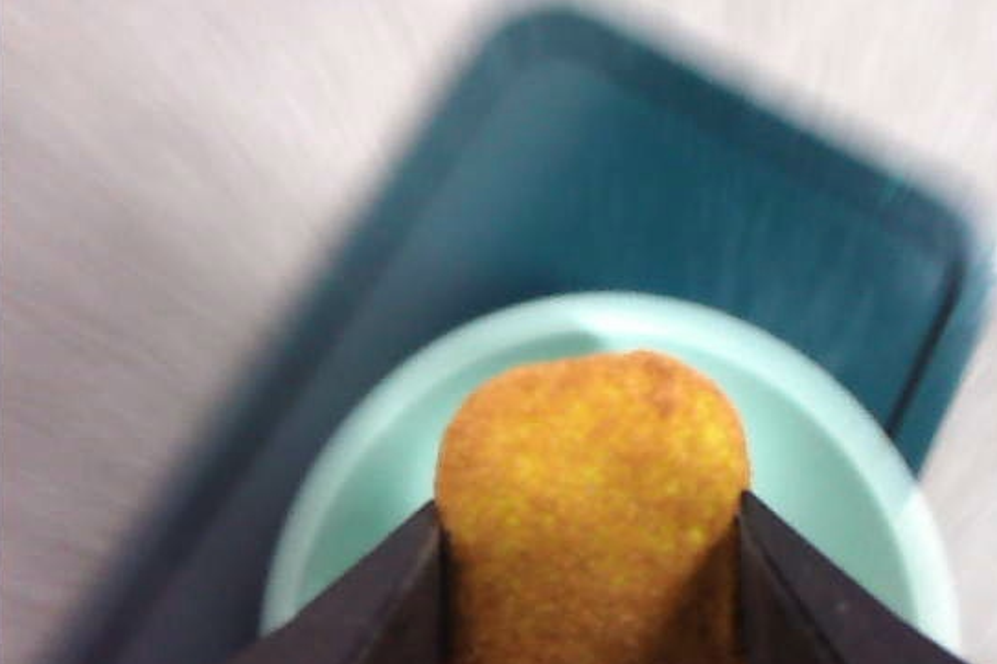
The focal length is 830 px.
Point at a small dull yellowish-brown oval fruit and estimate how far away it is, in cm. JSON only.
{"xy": [593, 475], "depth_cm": 10.7}
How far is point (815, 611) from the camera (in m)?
0.087
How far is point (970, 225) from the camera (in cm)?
24.2
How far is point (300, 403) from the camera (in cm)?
21.6
